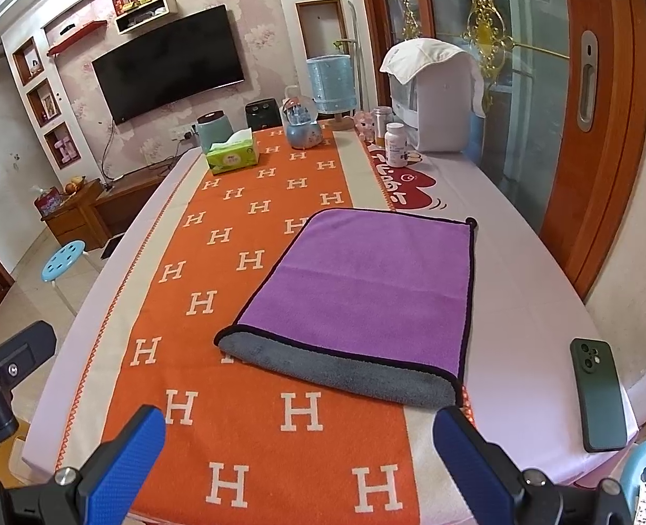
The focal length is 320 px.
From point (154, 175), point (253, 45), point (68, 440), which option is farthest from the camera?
point (154, 175)

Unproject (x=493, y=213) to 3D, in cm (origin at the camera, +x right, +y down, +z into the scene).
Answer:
(33.0, -10.5, 56.1)

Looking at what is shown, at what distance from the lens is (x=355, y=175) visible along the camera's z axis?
0.723 meters

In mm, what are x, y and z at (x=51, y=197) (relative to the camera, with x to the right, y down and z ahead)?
(-2165, -644, 1906)

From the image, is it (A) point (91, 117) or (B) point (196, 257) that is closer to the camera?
(B) point (196, 257)

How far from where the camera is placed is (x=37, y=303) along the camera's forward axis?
6.087ft

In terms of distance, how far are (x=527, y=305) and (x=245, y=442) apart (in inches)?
16.00

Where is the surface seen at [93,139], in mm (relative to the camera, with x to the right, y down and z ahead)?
(-1906, -1159, 2116)

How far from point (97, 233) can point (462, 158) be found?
2.632m

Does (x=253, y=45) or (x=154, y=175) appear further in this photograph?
(x=154, y=175)

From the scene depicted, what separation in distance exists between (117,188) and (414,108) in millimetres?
2387

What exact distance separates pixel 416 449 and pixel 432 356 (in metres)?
0.110

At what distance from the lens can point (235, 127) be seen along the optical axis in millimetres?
2290

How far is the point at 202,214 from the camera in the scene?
0.683 metres

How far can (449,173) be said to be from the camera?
69.8 centimetres

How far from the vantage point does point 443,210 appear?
576 millimetres

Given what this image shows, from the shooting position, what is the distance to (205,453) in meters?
0.283

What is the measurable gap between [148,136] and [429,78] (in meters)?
2.371

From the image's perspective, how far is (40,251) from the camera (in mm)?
2563

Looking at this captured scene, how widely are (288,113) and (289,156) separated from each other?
0.131 m

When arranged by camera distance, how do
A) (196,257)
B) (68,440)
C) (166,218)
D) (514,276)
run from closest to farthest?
(68,440) → (514,276) → (196,257) → (166,218)

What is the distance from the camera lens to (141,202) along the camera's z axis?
2202mm

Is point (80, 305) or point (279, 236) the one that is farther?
point (80, 305)
